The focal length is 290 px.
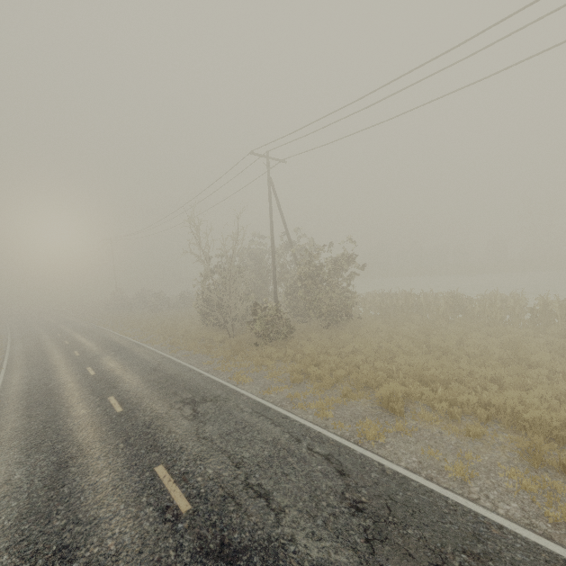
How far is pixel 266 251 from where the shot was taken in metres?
26.1

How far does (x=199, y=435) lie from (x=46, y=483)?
3.46 meters

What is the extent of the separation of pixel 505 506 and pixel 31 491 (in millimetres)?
9700

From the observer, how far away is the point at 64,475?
6.84 m

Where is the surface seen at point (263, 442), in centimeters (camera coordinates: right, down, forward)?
(-50, 405, 730)

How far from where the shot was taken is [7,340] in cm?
2906

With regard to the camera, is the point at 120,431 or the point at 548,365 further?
the point at 548,365

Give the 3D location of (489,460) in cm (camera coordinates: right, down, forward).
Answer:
(444, 380, 617)

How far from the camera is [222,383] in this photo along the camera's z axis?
1156 cm

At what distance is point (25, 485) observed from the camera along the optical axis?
22.0ft

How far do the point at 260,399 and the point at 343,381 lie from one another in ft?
10.4

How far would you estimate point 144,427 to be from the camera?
8.57 m

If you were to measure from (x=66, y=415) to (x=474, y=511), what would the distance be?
1204 cm

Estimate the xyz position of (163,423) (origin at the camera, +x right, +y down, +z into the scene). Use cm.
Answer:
(-363, 427, 872)

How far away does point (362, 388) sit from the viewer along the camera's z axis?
10150mm

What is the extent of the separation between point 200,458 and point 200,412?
7.91 ft

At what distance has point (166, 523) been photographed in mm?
5161

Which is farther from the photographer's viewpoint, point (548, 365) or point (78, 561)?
point (548, 365)

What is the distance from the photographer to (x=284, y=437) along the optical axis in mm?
7424

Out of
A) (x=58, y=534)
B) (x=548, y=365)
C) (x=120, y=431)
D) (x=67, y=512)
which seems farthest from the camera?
(x=548, y=365)

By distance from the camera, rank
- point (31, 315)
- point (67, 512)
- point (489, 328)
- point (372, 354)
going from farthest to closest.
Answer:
point (31, 315) > point (489, 328) > point (372, 354) > point (67, 512)

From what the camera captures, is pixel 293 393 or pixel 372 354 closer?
pixel 293 393
